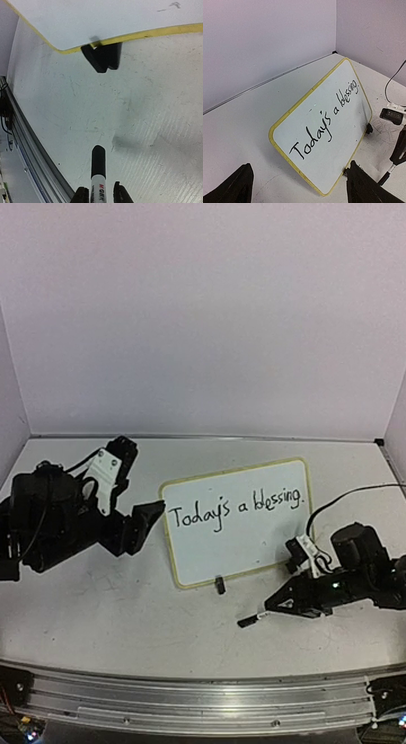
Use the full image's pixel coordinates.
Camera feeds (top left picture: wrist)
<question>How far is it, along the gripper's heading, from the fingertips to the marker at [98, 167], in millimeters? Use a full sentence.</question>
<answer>The approach depth from the fingertips to the marker at [98, 167] is about 29 mm.</answer>
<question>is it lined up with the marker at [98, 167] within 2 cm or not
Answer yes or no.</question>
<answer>yes</answer>
